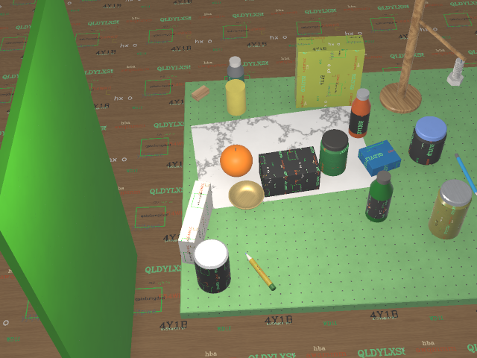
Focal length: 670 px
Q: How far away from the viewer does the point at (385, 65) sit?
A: 10.5 feet
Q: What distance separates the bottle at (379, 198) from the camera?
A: 4.9 feet
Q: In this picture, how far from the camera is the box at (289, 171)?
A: 5.2 feet
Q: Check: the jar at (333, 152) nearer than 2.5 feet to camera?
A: no
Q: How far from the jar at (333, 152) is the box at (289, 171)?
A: 0.4 feet
